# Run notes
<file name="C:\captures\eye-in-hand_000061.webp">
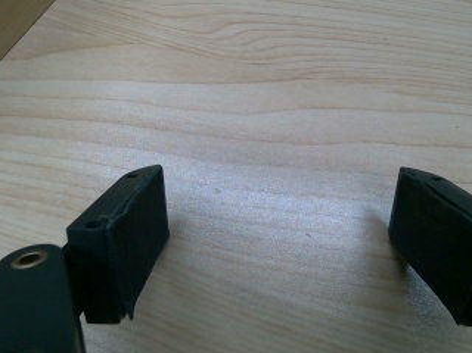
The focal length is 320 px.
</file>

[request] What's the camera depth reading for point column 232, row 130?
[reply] The camera is 4.9 inches from point column 232, row 130.
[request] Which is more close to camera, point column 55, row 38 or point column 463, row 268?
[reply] Point column 463, row 268, I think.
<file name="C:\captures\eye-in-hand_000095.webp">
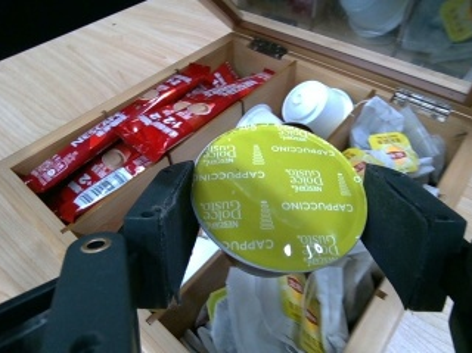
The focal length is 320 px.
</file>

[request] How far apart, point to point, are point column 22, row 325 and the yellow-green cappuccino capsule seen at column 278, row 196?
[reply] My estimate is 2.3 inches.
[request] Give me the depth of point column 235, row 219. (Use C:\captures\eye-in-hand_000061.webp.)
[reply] Roughly 4.2 inches.
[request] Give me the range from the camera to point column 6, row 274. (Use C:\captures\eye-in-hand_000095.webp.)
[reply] That's 9.3 inches.
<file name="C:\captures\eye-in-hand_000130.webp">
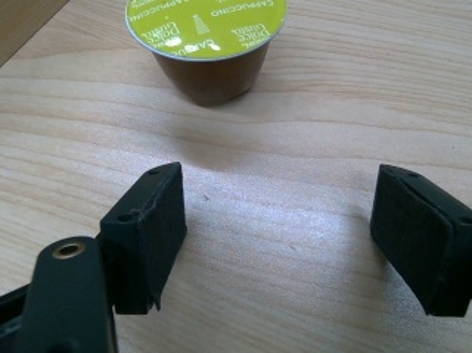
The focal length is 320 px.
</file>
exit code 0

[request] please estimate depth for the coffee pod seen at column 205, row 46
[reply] Looks like 3.8 inches.
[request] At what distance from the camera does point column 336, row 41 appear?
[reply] It's roughly 5.8 inches from the lens.
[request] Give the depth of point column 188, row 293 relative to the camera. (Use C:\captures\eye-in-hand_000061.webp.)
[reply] Roughly 3.8 inches from the viewpoint.
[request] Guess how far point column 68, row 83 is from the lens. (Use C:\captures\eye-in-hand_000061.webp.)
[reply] Looks like 5.4 inches.
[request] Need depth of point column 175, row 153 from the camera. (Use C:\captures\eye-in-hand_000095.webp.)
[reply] Depth: 8.0 inches.
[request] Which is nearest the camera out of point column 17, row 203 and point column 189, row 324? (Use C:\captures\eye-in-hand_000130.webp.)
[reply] I'd say point column 189, row 324.
